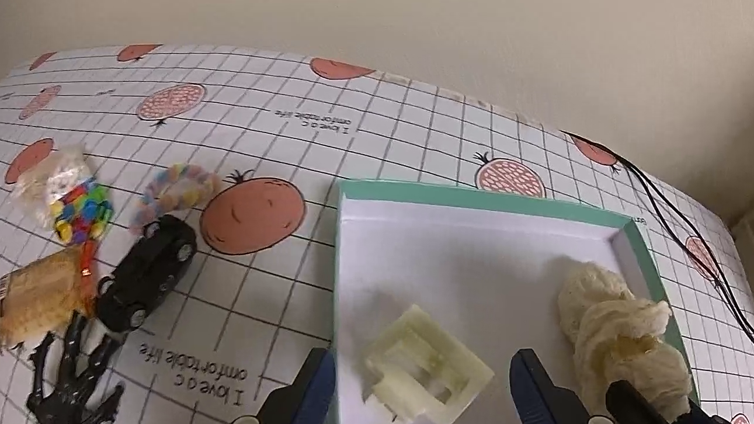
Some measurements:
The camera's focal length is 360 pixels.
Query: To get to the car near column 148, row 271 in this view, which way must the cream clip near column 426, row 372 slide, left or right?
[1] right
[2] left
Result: [2]
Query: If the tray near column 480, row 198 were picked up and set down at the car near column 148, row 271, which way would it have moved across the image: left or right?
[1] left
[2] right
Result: [1]
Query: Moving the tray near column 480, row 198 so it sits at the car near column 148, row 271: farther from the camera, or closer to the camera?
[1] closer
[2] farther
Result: [1]
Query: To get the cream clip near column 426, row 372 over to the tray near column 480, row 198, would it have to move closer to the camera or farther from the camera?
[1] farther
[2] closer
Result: [1]
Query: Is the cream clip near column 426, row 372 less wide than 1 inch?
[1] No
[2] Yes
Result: [1]
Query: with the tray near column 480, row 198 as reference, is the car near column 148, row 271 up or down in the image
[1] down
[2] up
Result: [1]
